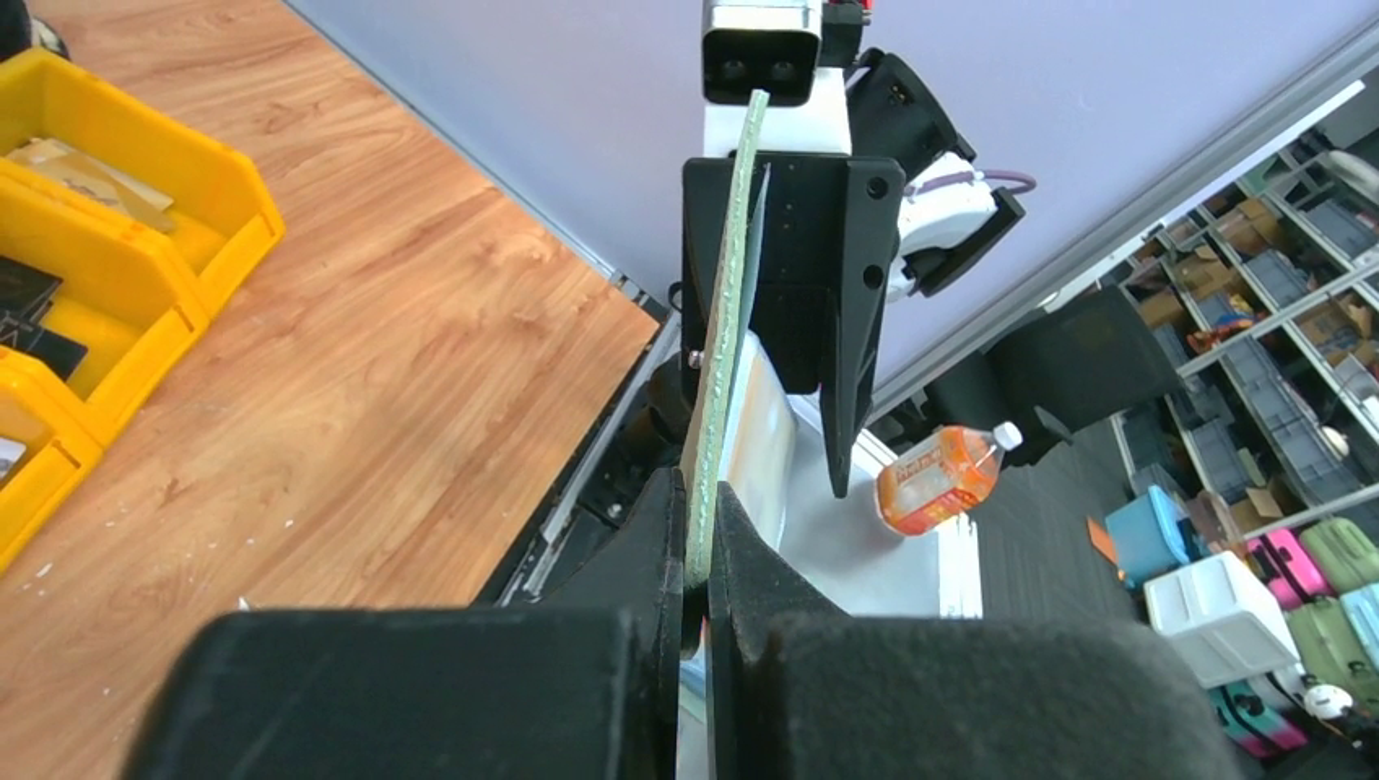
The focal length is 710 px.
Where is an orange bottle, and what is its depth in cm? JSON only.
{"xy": [935, 483], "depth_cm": 88.4}
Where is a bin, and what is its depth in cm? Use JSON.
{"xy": [64, 106], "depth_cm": 50.0}
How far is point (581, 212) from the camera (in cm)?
93.1
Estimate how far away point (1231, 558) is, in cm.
309.1
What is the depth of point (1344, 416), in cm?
363.5
